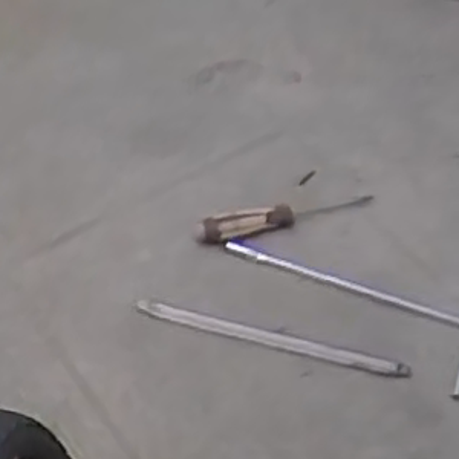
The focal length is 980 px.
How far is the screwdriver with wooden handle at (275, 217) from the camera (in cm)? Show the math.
Endpoints: (197, 234), (373, 196)
Physical size ≈ 20.4 cm
Apparent size = √((373 − 197)² + (234 − 196)²) = 180 px
Depth = focal length × physical size / apparent size = 980 × 20.4 / 180 = 111.1 cm
